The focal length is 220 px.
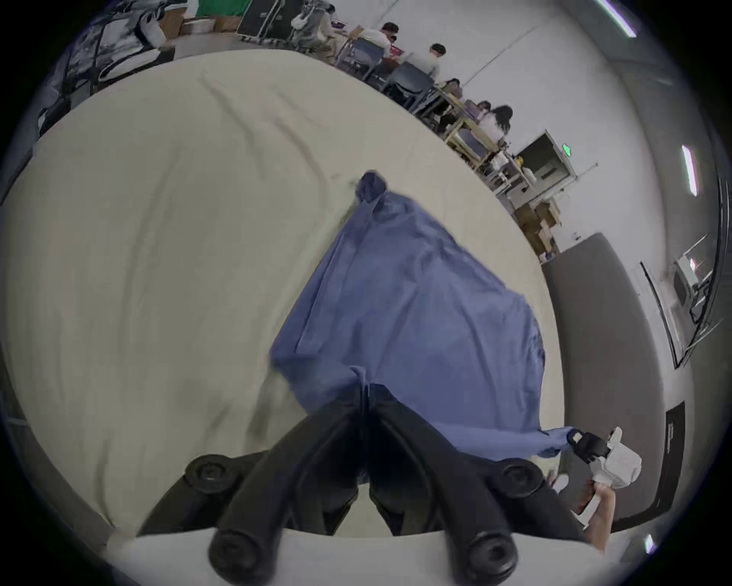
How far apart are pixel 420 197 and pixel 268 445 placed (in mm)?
512

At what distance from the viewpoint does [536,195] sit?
451.1 cm

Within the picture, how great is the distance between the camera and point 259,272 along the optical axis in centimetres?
20.5

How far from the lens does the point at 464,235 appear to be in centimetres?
50.9

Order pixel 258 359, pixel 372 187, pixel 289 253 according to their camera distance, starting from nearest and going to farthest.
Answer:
1. pixel 258 359
2. pixel 289 253
3. pixel 372 187

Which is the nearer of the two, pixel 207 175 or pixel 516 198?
pixel 207 175

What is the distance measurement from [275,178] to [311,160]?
0.090 m

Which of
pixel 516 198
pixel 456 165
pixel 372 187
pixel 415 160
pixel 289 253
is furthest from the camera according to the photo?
pixel 516 198

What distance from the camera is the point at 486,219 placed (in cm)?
70.3

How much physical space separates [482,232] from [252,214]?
649 millimetres

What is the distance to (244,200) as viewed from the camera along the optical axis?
0.221 m

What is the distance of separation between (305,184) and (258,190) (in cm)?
7.2

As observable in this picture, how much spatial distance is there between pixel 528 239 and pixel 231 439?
584.3 centimetres

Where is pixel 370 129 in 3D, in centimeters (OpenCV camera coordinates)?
(1.0, -45.5, 48.8)

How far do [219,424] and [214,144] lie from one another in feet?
1.187

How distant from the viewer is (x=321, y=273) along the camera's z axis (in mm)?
244

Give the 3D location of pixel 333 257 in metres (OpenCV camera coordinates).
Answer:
(-0.040, -0.045, 0.260)

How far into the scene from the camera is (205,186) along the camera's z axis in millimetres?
197

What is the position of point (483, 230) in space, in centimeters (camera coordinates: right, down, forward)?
(38.7, -21.0, 62.8)

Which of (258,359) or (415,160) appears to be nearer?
(258,359)

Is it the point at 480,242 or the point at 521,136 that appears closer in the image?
the point at 480,242

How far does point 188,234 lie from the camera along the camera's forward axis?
172 millimetres

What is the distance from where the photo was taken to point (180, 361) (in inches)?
5.32
